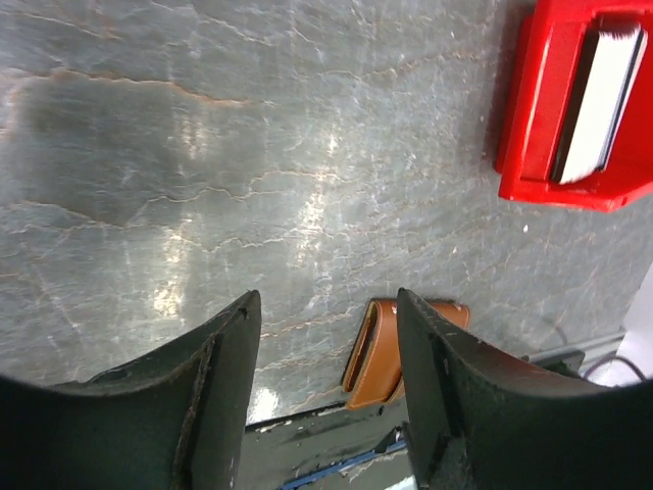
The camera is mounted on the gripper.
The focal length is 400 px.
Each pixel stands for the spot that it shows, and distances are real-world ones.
how far between pixel (554, 132) and pixel (170, 470)
Answer in a sentence.
Answer: The segment joining pixel (554, 132) and pixel (170, 470) has a length of 263 mm.
What distance is pixel (93, 244) from the camera at? Answer in a sentence.
Answer: Measured from the camera, pixel (93, 244) is 158 mm away.
How much distance separates the camera from pixel (554, 132)? Answer in a sentence.
Answer: The distance from the camera to pixel (554, 132) is 243 mm.
What distance separates pixel (354, 143) from the camera? Answer in a sentence.
Answer: Pixel (354, 143) is at a depth of 214 mm.
Pixel (170, 470) vs pixel (605, 292): is the first one nearer the camera? Yes or no?
Answer: Yes.
Say the depth of pixel (124, 138). Answer in a sentence.
Answer: The z-distance from the camera to pixel (124, 138) is 151 mm.
Any idea how far pixel (93, 244) is from pixel (41, 378)? Answer in a sentence.
Answer: The distance separating pixel (93, 244) and pixel (41, 378) is roughly 62 mm.
